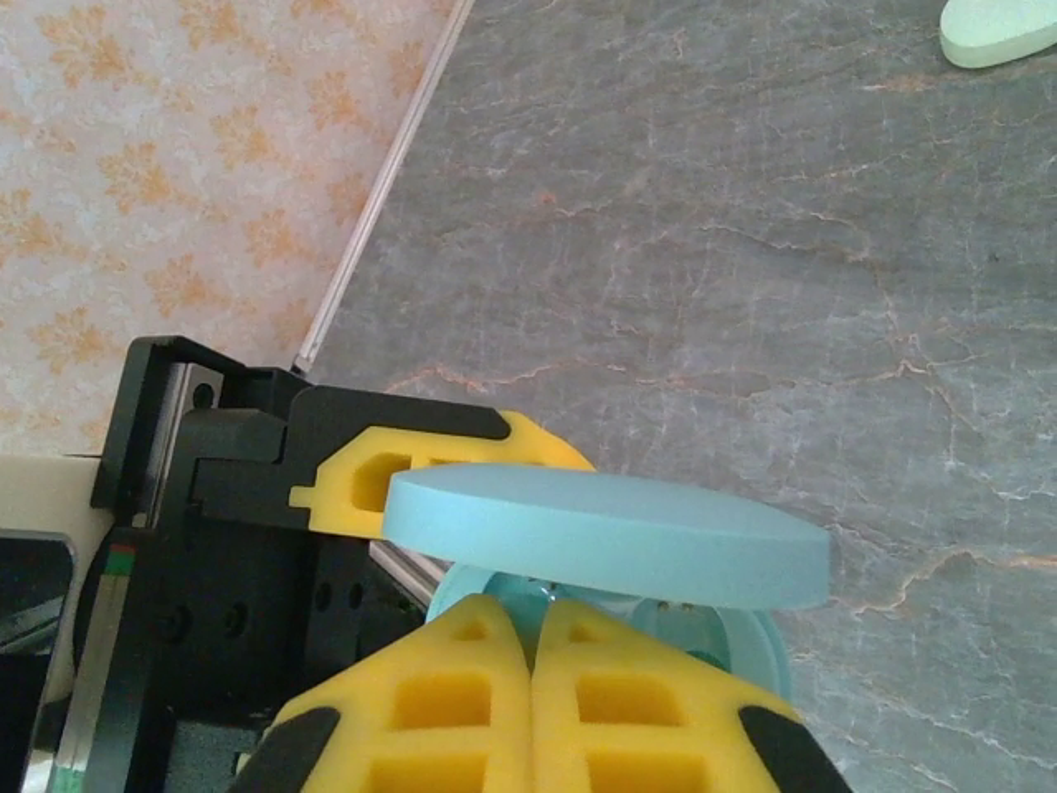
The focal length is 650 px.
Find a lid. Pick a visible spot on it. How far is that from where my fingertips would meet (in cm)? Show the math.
Where the fingertips would meet: at (537, 634), depth: about 9.3 cm
Lid: at (630, 536), depth: about 7.0 cm
Forward = object depth - fingertip depth = 7.0 - 9.3 = -2.3 cm
Right of the fingertips: about 1.0 cm
Down from the fingertips: about -2.0 cm
Distance = sqrt(forward^2 + right^2 + down^2) = sqrt((-2.3)^2 + 1.0^2 + (-2.0)^2) = 3.2 cm
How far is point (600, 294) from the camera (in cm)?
44.2
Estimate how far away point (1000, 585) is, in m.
0.29
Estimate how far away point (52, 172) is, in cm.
47.3
